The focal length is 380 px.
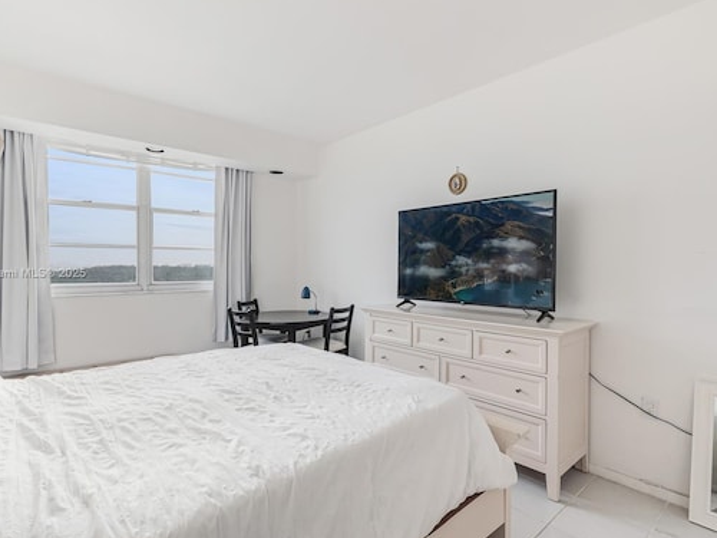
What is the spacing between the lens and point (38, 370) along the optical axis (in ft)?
10.8

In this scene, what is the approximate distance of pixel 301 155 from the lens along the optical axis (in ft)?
14.6

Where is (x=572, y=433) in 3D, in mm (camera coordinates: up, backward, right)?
(-984, -2273, 1279)

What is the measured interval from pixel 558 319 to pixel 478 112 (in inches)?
66.6

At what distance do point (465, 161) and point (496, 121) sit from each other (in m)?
0.37

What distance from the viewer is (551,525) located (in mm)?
1911

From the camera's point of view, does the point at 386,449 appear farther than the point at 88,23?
No

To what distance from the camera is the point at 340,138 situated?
4.31 meters

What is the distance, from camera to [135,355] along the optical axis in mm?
3771

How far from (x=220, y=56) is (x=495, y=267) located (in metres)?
2.35

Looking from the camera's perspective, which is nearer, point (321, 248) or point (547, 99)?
point (547, 99)

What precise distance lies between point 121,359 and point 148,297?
63 cm

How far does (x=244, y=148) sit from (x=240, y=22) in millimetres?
1805

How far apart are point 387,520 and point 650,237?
7.04ft

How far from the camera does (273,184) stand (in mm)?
4729

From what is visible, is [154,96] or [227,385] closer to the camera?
[227,385]

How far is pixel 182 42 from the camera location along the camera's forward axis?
8.01ft

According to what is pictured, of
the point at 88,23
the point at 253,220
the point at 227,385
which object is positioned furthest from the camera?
the point at 253,220

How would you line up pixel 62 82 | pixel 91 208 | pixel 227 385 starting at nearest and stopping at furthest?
1. pixel 227 385
2. pixel 62 82
3. pixel 91 208

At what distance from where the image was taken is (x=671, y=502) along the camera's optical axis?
2.08 metres

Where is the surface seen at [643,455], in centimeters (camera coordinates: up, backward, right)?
(-109, -222, 166)

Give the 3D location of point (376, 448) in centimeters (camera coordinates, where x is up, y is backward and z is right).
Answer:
(-55, -116, 5)

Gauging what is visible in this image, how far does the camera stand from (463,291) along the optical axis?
2.84m
